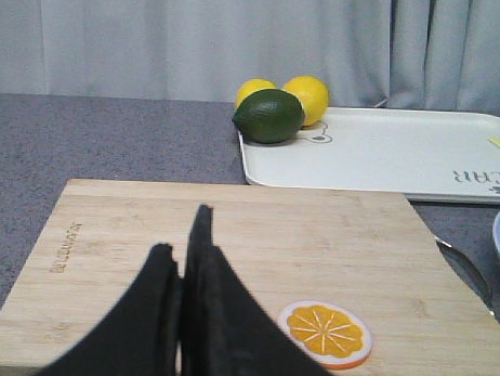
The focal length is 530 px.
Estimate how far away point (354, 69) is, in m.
0.824
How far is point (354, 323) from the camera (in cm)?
34.6
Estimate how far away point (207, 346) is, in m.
0.085
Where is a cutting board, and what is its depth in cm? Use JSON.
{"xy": [355, 250], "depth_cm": 43.1}
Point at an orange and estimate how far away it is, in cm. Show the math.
Position in the image: (328, 332)
Edges: (294, 303), (363, 361)
Span in pixels = √((363 − 294)² + (361 − 303)²) = 90 px
Real span ≈ 5.8 cm
Depth = focal length × real span / span in pixels = 530 × 5.8 / 90 = 34.2 cm
